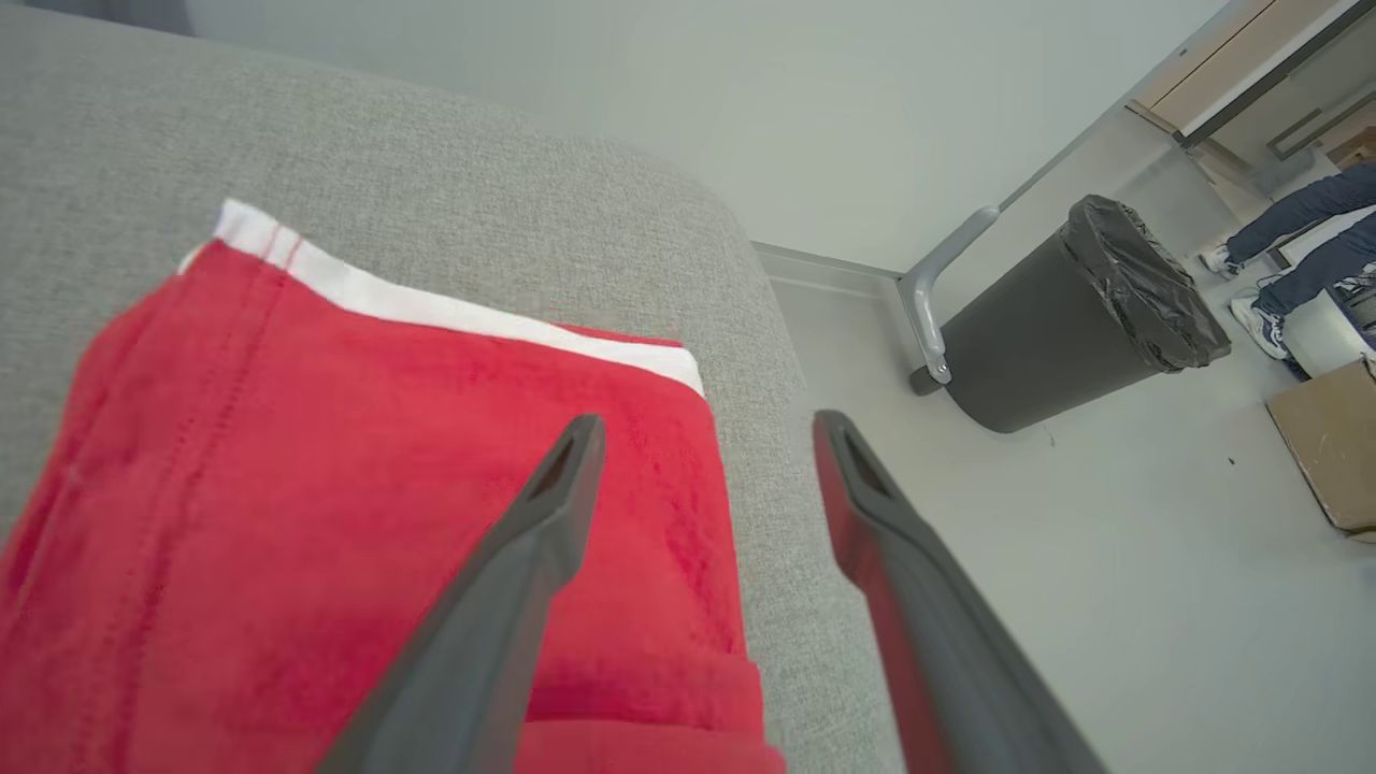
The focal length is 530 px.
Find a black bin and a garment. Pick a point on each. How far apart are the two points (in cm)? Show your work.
Black bin: at (1091, 320), depth ≈ 70.0 cm
Garment: at (317, 417), depth ≈ 11.5 cm
Gap across the image ≈ 63.5 cm
Depth gap = 70.0 − 11.5 = 58.5 cm
Total distance = √(gap across the image² + depth gap²) = √(63.5² + 58.5²) = 86.3 cm
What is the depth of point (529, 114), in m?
0.281
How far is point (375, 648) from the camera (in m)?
0.100
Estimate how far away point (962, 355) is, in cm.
89.1
